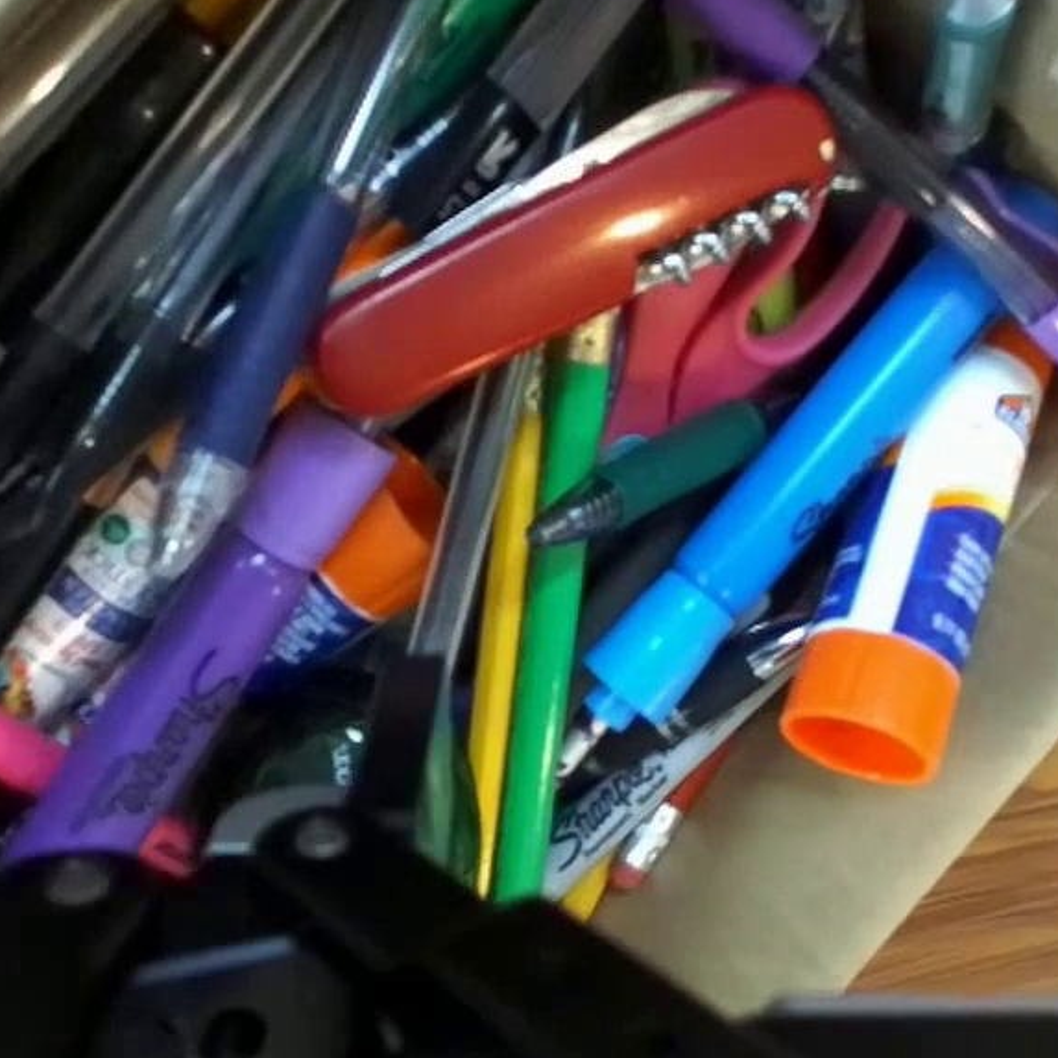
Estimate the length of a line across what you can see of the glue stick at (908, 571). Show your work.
True size: about 7.9 cm
Opposite edges: (850, 778), (971, 352)
Size in pixels = sqrt((971 - 850)^2 + (778 - 352)^2) = 443 px
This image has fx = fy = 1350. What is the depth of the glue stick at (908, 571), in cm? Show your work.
Distance = focal length * true size / size in pixels = 1350 * 7.9 / 443 = 24.1 cm
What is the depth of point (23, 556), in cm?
18.9
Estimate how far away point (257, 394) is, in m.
0.177
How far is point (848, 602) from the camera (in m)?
0.227
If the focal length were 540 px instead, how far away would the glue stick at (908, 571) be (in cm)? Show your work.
Distance = focal length * true size / size in pixels = 540 * 7.9 / 443 = 9.6 cm
